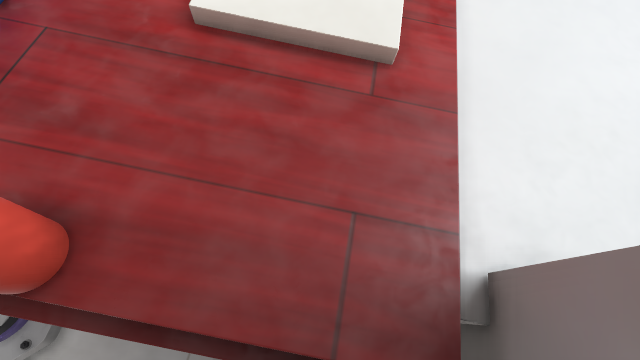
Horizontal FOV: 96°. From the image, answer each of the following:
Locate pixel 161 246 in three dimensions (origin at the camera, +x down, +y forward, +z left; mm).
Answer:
(55, 242, 132)

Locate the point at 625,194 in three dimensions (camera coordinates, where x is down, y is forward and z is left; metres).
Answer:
(0.017, 0.350, -0.367)

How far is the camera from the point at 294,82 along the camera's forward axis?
1.062ft

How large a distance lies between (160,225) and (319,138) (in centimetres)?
16.5

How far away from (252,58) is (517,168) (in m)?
0.340

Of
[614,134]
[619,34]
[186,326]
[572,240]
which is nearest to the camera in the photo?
[186,326]

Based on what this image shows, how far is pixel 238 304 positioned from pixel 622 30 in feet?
2.306

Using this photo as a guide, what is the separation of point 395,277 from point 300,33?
10.86 inches

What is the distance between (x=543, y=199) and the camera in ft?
1.106

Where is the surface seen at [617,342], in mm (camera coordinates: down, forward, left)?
(94, 168, -172)

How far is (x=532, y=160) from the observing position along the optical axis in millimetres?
358

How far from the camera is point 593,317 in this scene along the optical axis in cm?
18.4

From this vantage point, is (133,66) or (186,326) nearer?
(186,326)

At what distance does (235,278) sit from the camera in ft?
0.777

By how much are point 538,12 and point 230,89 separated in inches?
20.28

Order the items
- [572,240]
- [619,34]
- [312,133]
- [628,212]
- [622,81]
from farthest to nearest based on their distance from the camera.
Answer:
[619,34], [622,81], [628,212], [572,240], [312,133]

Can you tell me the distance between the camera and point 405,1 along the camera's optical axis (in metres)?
0.397

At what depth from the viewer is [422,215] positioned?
10.75 inches

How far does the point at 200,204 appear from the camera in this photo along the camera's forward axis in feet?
0.849

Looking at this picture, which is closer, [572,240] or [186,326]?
[186,326]

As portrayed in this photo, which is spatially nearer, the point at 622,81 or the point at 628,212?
the point at 628,212

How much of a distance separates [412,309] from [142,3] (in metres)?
0.447

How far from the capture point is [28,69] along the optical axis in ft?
0.985
